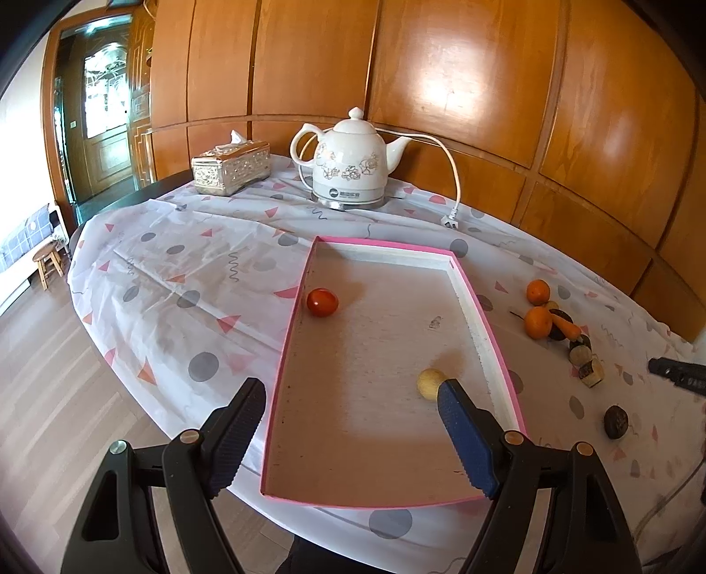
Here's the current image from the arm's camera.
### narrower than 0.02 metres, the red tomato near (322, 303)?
No

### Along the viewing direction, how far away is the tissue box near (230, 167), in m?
Around 0.491 metres.

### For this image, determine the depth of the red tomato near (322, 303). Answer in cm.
Approximately 26.2 centimetres.

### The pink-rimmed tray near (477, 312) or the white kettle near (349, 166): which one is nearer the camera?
The pink-rimmed tray is nearer.

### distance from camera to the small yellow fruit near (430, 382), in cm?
I'd estimate 20.3 centimetres.

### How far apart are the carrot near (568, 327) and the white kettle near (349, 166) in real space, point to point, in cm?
They're about 43.1 centimetres apart.

